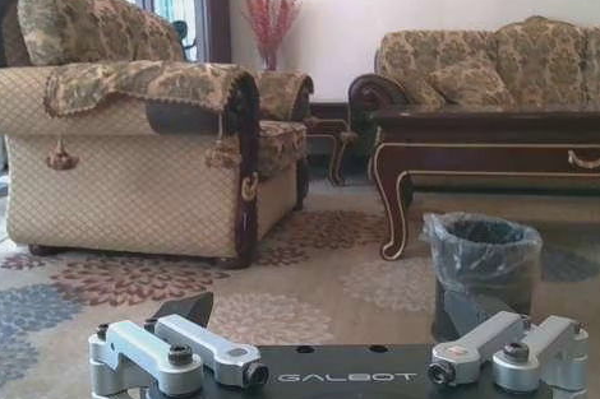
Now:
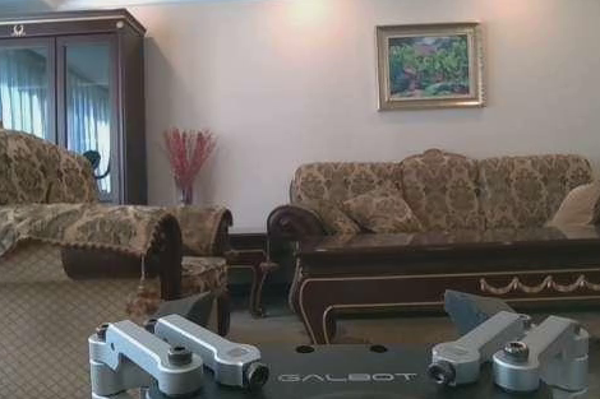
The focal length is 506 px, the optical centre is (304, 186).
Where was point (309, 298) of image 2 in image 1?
[384, 164]
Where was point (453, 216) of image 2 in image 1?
[551, 91]
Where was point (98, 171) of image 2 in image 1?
[186, 41]
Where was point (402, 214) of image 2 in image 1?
[493, 88]
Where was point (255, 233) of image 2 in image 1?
[337, 103]
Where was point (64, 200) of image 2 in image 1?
[148, 59]
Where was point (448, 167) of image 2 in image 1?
[552, 37]
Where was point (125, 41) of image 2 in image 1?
out of view
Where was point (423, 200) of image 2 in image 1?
[518, 73]
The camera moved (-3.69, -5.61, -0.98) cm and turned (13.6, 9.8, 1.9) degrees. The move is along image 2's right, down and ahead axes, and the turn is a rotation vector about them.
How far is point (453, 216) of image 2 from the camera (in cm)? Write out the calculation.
Match in image 1: (551, 91)
Lens distortion: small
Corrected for the turn = (551, 91) rotated by (-13.6, -9.8, -1.9) degrees = (447, 209)
Disparity in y = 209 - 216 = -7 px, too small to triangulate
Depth ≈ 342.8 cm
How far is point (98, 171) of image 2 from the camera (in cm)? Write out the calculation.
Match in image 1: (186, 41)
Lens distortion: small
Corrected for the turn = (186, 41) rotated by (-13.6, -9.8, -1.9) degrees = (93, 166)
Disparity in x = 93 - 98 = -5 px, too small to triangulate
Depth ≈ 348.7 cm
